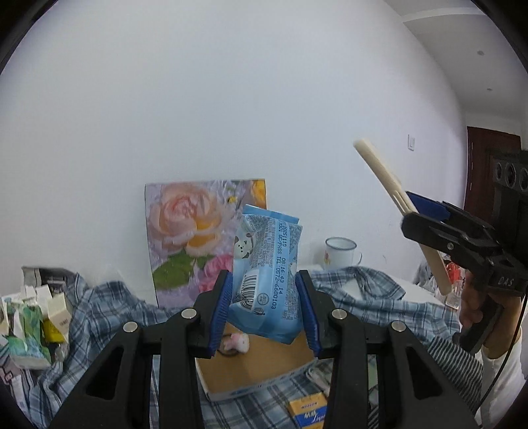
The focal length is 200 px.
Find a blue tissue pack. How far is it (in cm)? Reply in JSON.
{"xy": [264, 307], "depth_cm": 9.0}
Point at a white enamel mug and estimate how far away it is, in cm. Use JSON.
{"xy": [340, 249], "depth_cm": 58.6}
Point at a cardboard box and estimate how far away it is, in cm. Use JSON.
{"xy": [270, 362], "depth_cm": 30.2}
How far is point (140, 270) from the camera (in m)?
0.466
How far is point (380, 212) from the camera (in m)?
0.839
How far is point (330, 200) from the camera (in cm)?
68.7
